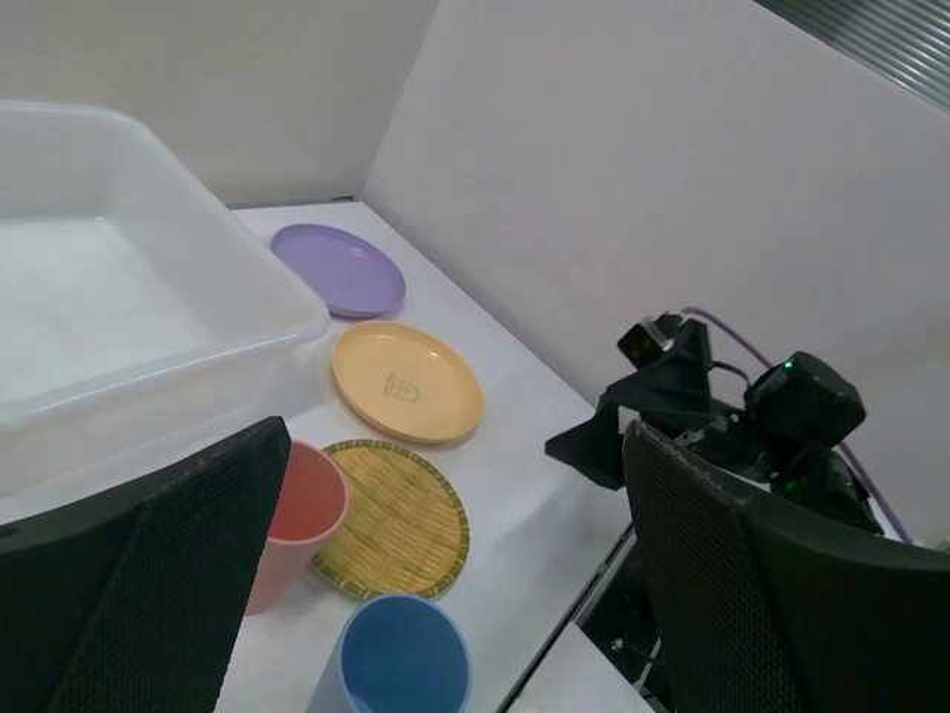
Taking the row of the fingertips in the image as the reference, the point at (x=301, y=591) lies below it.
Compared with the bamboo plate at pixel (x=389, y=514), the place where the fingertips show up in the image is higher.
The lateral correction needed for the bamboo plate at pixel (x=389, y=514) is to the left.
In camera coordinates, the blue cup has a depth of 40.5 centimetres.
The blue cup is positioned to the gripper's left.
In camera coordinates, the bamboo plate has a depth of 57.0 centimetres.
